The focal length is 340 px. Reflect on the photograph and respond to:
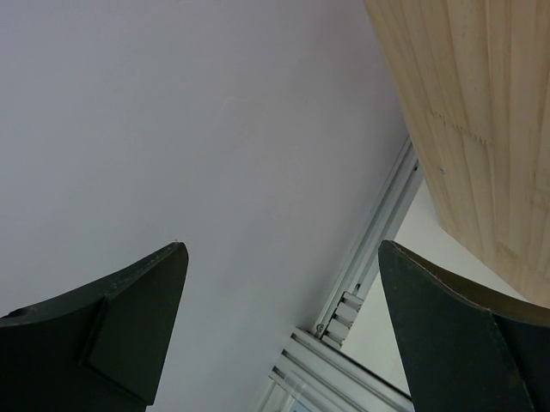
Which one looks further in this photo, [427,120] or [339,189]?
[339,189]

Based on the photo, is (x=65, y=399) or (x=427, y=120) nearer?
(x=65, y=399)

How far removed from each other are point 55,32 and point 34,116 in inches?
2.29

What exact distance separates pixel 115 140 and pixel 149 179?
0.045 metres

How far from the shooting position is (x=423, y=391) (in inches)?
3.99

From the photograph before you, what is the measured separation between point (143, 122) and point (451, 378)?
0.277 meters

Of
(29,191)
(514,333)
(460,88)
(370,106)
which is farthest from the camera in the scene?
(370,106)

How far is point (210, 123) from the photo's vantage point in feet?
1.071

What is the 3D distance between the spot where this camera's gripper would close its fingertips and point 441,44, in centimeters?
14.8

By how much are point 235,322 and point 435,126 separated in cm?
33.1

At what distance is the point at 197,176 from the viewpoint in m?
0.334

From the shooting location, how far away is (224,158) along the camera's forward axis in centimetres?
35.1

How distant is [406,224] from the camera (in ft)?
1.779

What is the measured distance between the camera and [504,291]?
43.5 cm

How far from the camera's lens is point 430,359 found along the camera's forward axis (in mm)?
96

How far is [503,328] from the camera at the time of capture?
6.4cm

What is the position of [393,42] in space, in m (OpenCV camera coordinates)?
(0.078, -0.113, 0.228)

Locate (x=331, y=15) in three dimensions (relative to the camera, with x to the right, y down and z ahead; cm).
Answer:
(6.2, -22.9, 39.9)

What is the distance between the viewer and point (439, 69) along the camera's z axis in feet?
0.680

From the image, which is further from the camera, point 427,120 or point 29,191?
point 427,120

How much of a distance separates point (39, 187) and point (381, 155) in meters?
0.494

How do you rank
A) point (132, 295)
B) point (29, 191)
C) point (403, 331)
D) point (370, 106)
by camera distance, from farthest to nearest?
1. point (370, 106)
2. point (29, 191)
3. point (403, 331)
4. point (132, 295)

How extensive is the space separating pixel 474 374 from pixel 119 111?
280 mm

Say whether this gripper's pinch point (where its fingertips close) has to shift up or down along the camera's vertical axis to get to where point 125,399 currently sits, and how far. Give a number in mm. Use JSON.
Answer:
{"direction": "down", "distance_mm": 35}

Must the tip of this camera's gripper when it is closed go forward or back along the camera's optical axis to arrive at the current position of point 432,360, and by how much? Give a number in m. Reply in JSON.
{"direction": "back", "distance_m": 0.054}

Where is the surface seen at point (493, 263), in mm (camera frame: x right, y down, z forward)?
(273, 73, 423)

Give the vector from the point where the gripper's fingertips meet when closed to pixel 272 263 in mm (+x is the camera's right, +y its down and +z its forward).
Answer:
(-10, 59, 313)
